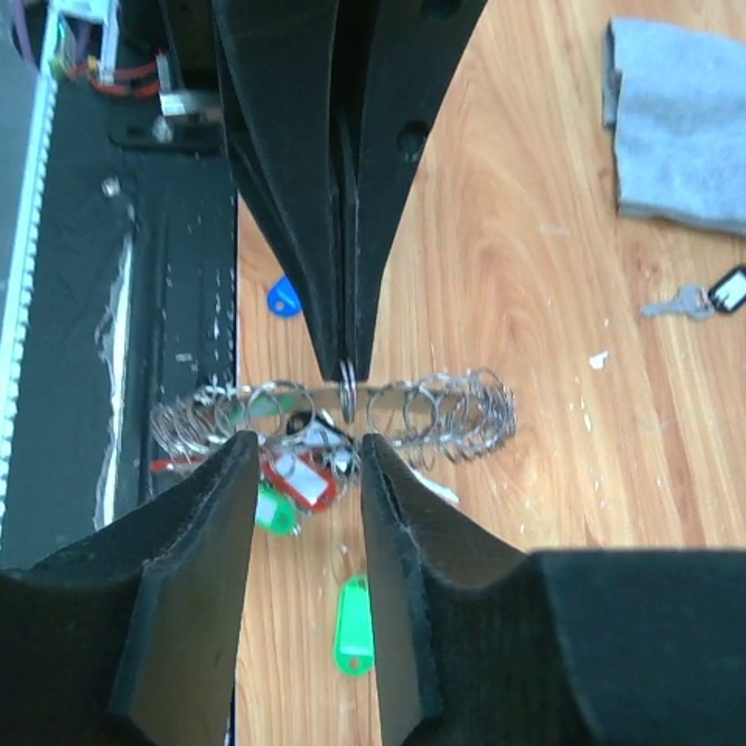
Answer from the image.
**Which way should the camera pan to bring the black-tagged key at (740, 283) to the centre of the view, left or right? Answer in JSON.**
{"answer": "right"}

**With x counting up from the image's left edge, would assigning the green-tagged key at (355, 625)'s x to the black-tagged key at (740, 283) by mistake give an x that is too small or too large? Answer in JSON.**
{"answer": "too small"}

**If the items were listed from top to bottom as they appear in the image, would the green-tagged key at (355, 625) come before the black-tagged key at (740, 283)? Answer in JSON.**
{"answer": "no"}

